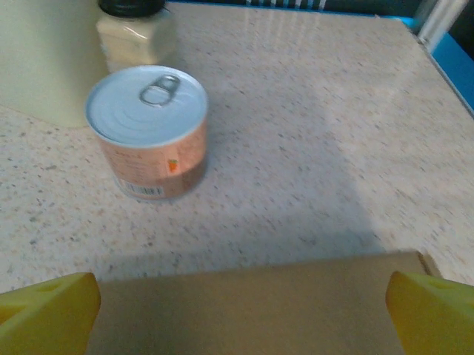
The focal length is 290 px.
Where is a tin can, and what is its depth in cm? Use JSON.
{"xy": [148, 133], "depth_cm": 16.7}
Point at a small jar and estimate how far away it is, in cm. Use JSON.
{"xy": [133, 33], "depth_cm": 18.6}
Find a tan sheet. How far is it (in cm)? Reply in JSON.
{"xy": [252, 307], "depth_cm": 14.1}
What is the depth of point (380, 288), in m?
0.15
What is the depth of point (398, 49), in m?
0.37
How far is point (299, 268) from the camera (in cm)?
15.4
